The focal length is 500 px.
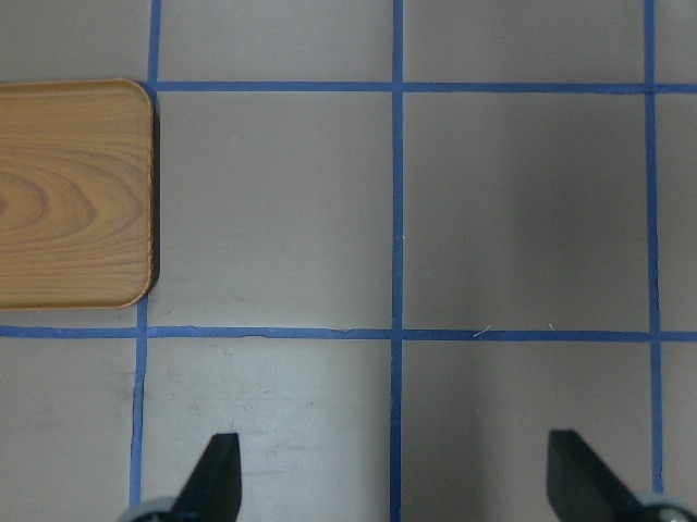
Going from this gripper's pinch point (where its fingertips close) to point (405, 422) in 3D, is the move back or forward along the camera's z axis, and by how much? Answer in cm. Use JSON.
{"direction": "forward", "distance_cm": 30.9}

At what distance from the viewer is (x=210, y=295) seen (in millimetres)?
481

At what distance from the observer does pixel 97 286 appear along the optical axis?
0.480 metres

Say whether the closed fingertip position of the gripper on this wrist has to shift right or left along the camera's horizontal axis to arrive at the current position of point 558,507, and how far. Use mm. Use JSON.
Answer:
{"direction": "right", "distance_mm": 45}

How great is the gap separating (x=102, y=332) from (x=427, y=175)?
0.345 meters

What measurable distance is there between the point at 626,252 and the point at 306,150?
1.054 feet

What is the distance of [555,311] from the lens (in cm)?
47.5

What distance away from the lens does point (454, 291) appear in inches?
18.81

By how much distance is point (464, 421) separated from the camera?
1.537 ft

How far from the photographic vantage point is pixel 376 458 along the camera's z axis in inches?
18.39

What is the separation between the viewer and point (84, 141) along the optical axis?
49.1cm

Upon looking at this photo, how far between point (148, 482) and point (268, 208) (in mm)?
280

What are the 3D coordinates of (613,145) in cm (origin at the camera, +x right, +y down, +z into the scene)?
(25.2, -11.1, 48.6)

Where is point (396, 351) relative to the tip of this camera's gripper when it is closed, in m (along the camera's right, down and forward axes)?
(0.029, 0.028, 0.314)

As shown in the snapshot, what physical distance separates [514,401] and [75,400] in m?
0.413

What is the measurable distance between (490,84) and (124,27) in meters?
0.368

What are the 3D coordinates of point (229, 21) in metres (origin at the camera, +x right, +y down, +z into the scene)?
(-0.124, -0.238, 0.501)

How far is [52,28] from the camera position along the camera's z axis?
50.2cm

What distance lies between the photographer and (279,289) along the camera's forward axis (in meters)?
0.480

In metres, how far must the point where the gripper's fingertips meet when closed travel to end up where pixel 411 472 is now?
0.338

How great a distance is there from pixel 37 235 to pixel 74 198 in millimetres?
50

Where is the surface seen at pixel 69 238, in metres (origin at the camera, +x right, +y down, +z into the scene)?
(-0.273, -0.021, 0.484)
